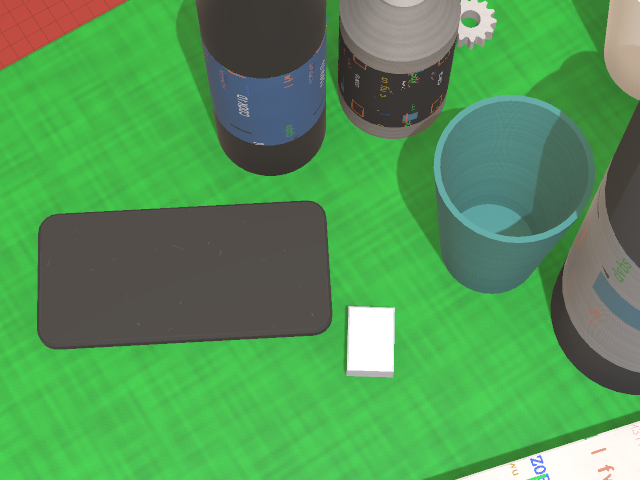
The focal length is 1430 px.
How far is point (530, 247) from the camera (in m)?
0.659
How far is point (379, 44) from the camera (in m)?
0.695
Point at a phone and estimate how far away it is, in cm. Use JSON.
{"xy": [183, 275], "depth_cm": 74.6}
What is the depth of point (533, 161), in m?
0.714
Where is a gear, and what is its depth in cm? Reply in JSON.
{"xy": [482, 20], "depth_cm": 79.8}
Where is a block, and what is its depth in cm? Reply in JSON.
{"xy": [370, 341], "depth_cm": 72.9}
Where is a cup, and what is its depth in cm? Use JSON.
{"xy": [508, 188], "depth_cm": 74.6}
